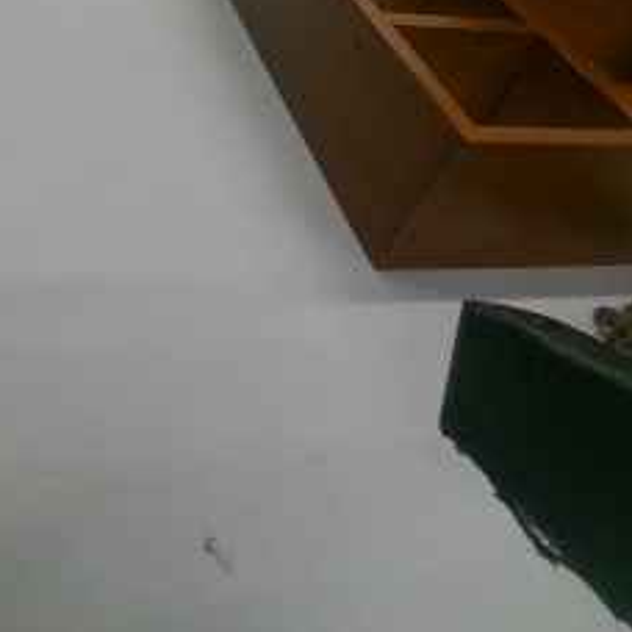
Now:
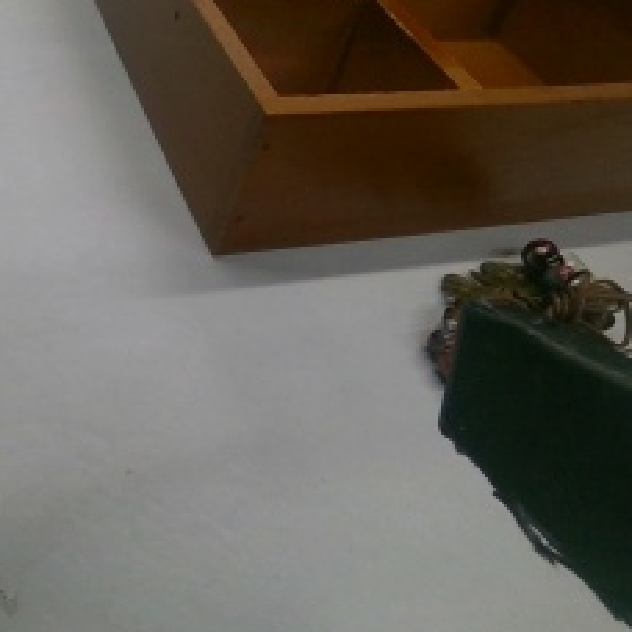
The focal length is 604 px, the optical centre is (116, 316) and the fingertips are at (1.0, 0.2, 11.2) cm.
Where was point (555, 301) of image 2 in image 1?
out of view
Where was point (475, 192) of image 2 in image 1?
out of view
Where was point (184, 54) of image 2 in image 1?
[363, 80]
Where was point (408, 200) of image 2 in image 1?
[569, 233]
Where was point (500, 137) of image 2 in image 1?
out of view
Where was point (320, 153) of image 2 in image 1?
[502, 181]
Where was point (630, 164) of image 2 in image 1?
out of view
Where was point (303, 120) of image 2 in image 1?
[496, 149]
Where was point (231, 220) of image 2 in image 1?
[402, 237]
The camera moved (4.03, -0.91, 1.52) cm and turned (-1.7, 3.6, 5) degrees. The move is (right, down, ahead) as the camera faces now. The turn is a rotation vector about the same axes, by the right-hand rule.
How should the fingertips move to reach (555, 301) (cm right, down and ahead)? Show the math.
Match in image 1: out of view, so can't triangulate
Depth ≈ 15.8 cm
Right of the camera = (x − centre x) × depth ÷ focal length = (555 − 116) × 15.8 ÷ 604 = 11.5 cm
Down from the camera = (y − centre y) × depth ÷ focal length = (301 − 316) × 15.8 ÷ 604 = -0.4 cm
Offset = (right, down, depth) − fingertips = (11.5, -0.4, 15.8) − (1.0, 0.2, 11.2) = (10.5, -0.6, 4.6) cm
If I closed now, would that point be between the fingertips? no
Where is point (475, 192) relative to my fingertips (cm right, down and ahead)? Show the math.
Match in image 1: out of view, so can't triangulate
Depth ≈ 18.9 cm
Right of the camera = (x − centre x) × depth ÷ focal length = (475 − 116) × 18.9 ÷ 604 = 11.2 cm
Down from the camera = (y − centre y) × depth ÷ focal length = (192 − 316) × 18.9 ÷ 604 = -3.9 cm
Offset = (right, down, depth) − fingertips = (11.2, -3.9, 18.9) − (1.0, 0.2, 11.2) = (10.2, -4.1, 7.7) cm
If I closed now, would that point be between the fingertips? no
